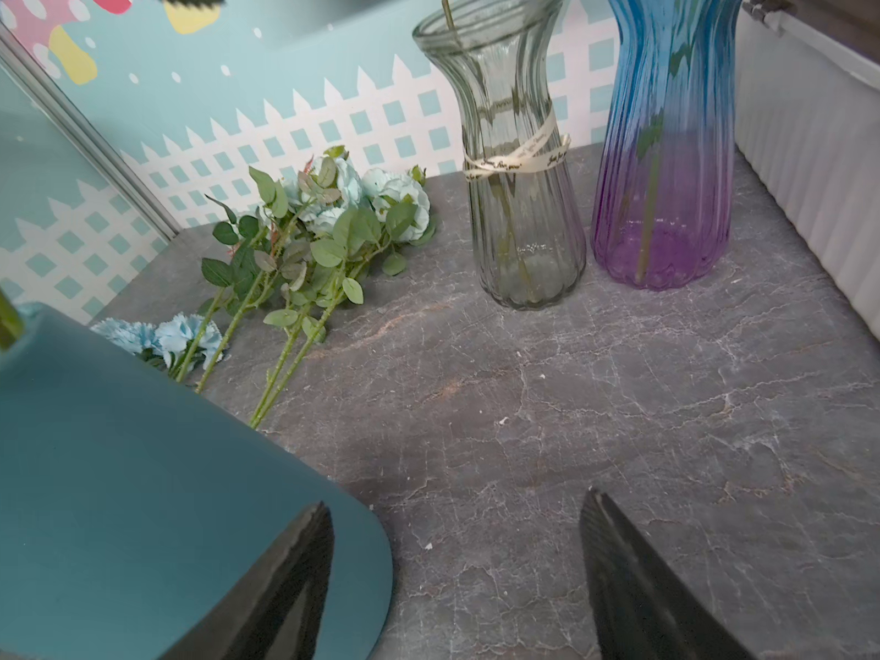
Aligning the TCP with the cream ribbon @ (x=522, y=161) requires a shift to the right.
Aligning the TCP with the blue vase @ (x=665, y=182) requires a shift to the right.
The fingertips would draw level with the cream ribbon @ (x=522, y=161) after a forward move of 218 mm.
Along the gripper's pointing direction, the blue vase @ (x=665, y=182) lies ahead of the fingertips by 221 mm.
Pointing the TCP at the cream ribbon @ (x=522, y=161) means moving it in the image up.
